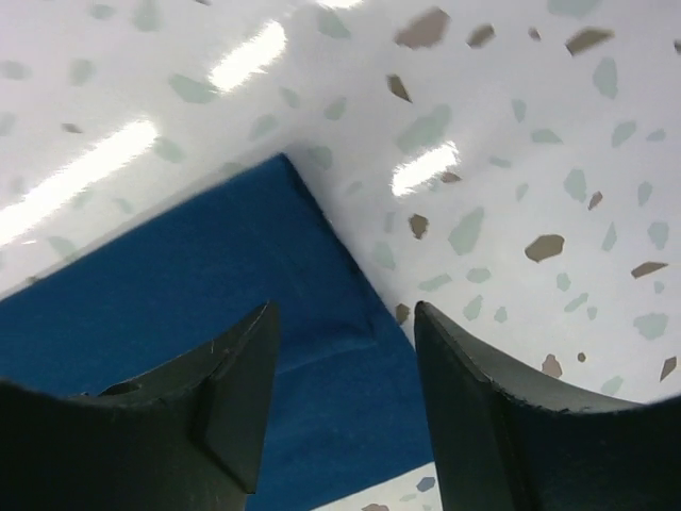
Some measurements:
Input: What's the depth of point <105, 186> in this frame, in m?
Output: Close to 0.178m.
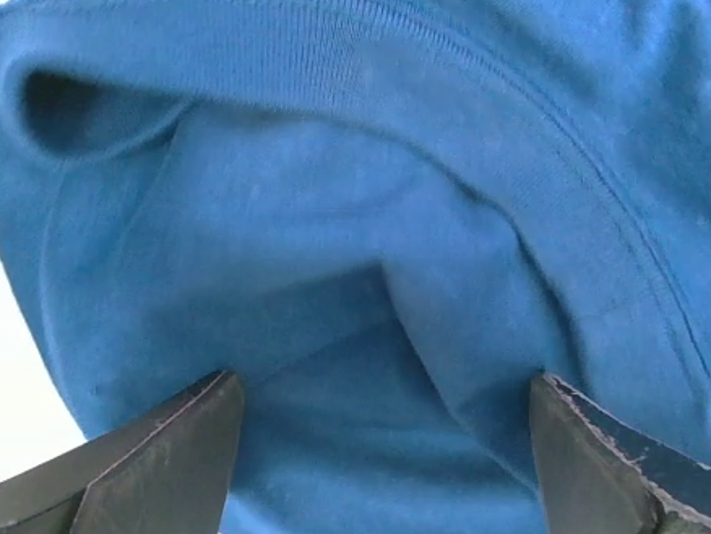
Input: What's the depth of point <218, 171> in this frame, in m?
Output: Close to 0.127m.
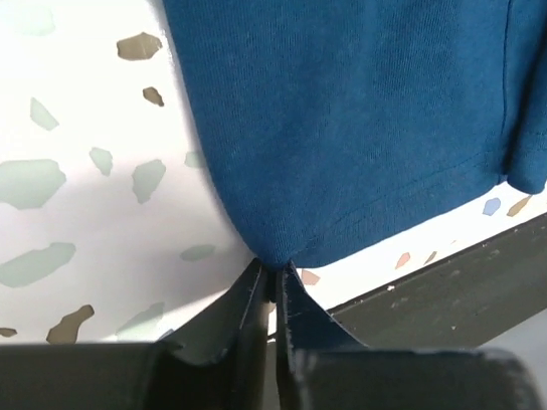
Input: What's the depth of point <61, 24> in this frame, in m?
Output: Close to 0.086m.
